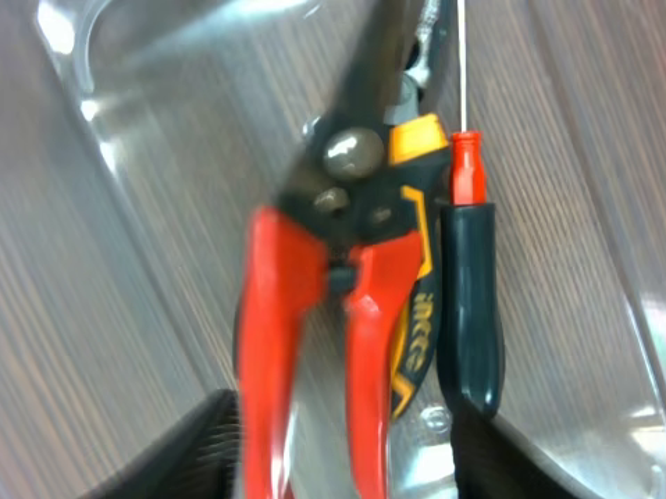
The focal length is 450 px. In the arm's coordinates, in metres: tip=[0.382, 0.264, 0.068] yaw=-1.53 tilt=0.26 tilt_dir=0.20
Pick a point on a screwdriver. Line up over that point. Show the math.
Screwdriver: pixel (469, 341)
Where the gripper would land: (351, 346)
Gap right in the image ≈ 0.036 m
Gap up in the image ≈ -0.001 m
Image right, in the arm's axes = (cos(yaw), sin(yaw)) = (cos(-1.53), sin(-1.53)) = (0.041, -0.999)
Image up, in the arm's axes = (-sin(yaw), cos(yaw)) = (0.999, 0.041)
Move = gap right × image right + gap up × image up = 0.036 × (0.041, -0.999) + (-0.001) × (0.999, 0.041) = (0.000, -0.036) m
Target = tip + move = (0.382, 0.264) + (0.000, -0.036) = (0.382, 0.228) m
Distance to move = √(0.000² + (-0.036)²) = 0.036 m
Already lined up (within 0.02 m)? 0.036 ≥ 0.02, so no
